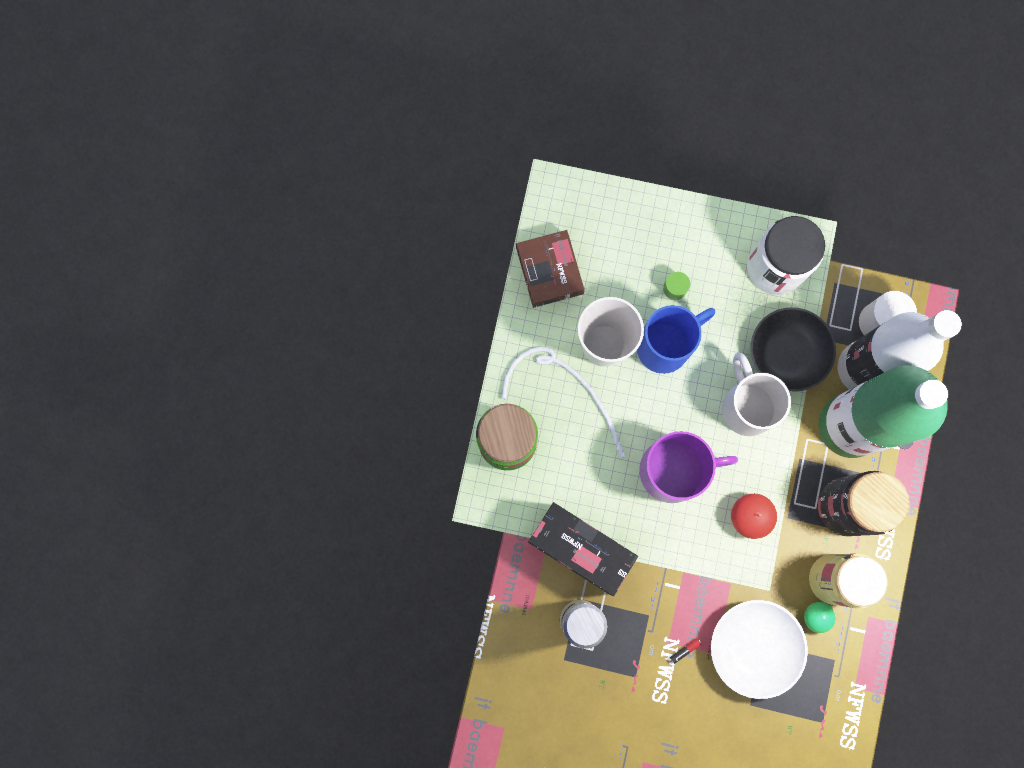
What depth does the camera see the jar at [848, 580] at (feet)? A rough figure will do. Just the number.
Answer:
5
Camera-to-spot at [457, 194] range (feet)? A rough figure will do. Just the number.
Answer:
7
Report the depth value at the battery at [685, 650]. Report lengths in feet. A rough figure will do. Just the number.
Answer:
5
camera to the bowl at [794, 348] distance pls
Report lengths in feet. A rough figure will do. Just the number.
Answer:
5
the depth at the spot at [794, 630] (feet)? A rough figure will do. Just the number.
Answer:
5
